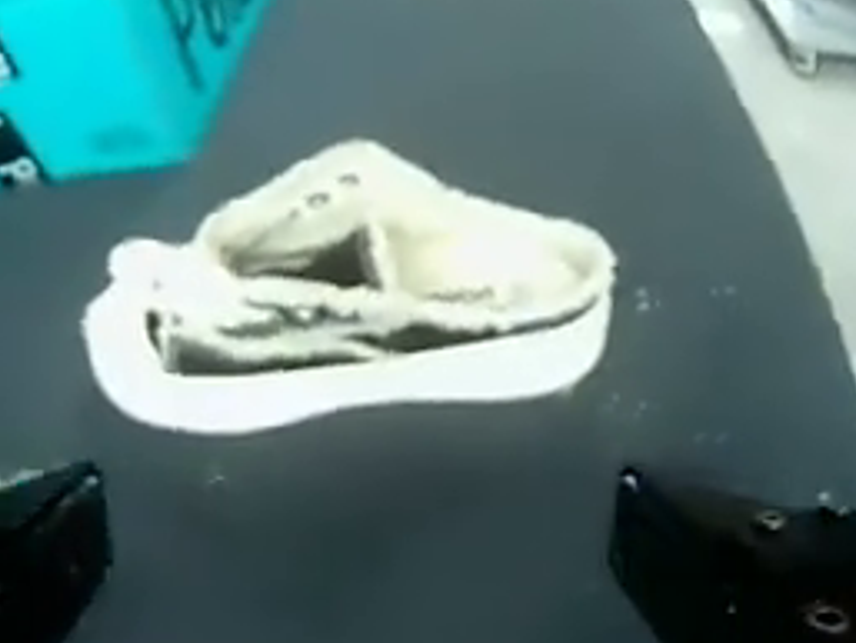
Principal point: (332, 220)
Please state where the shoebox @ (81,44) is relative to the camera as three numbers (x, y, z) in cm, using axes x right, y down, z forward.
[-18.9, -12.9, 44.6]

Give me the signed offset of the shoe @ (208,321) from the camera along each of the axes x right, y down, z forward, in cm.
[-6.6, 4.0, 31.0]

